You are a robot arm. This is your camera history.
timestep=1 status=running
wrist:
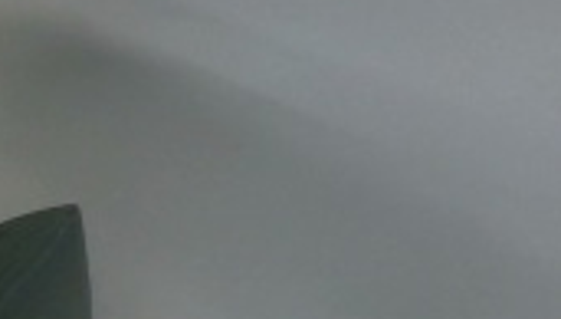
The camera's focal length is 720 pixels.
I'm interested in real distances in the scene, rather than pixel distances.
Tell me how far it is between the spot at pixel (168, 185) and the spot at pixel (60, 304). Roughly 0.143 m
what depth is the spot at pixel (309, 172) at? Roughly 0.229 m
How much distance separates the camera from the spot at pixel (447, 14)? Roughly 0.315 m
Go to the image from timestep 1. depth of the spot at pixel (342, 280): Roughly 0.190 m
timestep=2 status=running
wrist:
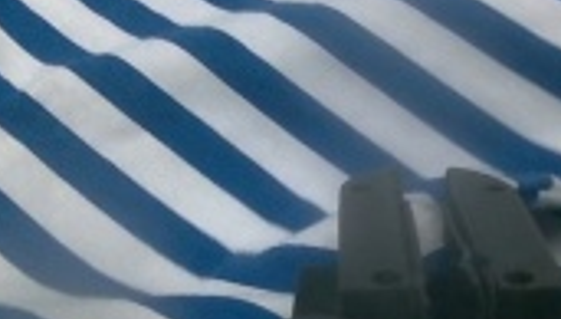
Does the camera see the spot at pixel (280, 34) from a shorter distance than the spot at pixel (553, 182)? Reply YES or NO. NO
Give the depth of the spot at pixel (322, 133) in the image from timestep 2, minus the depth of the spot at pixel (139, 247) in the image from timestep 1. -0.058 m
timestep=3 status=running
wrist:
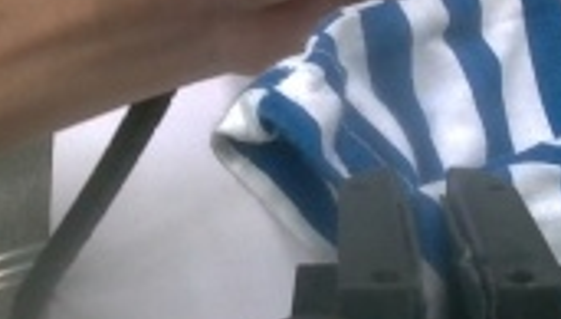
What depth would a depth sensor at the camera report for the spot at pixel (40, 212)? Roughly 1.414 m
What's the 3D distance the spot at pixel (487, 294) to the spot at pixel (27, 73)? Roughly 0.168 m
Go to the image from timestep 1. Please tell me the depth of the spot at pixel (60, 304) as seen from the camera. Roughly 0.084 m
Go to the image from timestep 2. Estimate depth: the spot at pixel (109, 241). Roughly 0.133 m
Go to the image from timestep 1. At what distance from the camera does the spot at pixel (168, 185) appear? Roughly 0.226 m
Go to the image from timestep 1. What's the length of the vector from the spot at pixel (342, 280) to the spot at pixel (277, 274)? Roughly 0.018 m
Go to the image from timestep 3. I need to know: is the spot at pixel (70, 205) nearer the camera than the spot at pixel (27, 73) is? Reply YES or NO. NO
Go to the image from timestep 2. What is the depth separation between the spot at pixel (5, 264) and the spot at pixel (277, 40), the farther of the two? Roughly 0.033 m
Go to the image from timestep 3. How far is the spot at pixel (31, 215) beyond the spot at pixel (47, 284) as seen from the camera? Roughly 1.112 m
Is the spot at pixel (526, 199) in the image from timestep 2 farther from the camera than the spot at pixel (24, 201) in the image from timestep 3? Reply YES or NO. NO
